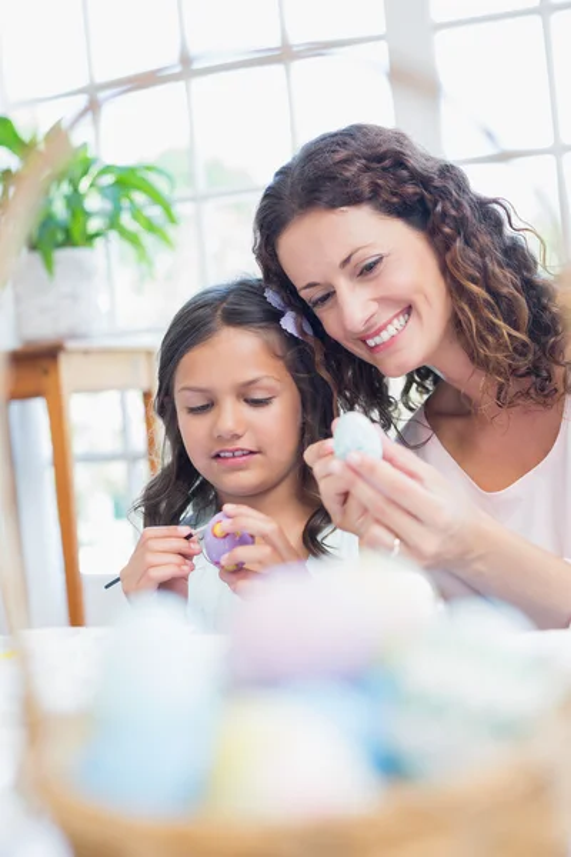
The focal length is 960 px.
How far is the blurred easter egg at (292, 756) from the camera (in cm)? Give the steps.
Edge pixels: (208, 785), (381, 785)
Real size ~ 6.3 cm
Apparent size = 381 - 208 = 173 px
Depth = focal length * real size / apparent size = 960 * 6.3 / 173 = 35.0 cm
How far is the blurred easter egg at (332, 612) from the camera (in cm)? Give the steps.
Edge pixels: (228, 633), (437, 605)
Real size ~ 9.7 cm
Apparent size = sqrt((437 - 228)**2 + (633 - 605)**2) = 211 px
Depth = focal length * real size / apparent size = 960 * 9.7 / 211 = 44.1 cm
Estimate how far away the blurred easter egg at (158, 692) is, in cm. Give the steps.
Edge pixels: (184, 603), (130, 813)
Real size ~ 8.7 cm
Apparent size = sqrt((184 - 130)**2 + (813 - 603)**2) = 217 px
Depth = focal length * real size / apparent size = 960 * 8.7 / 217 = 38.5 cm
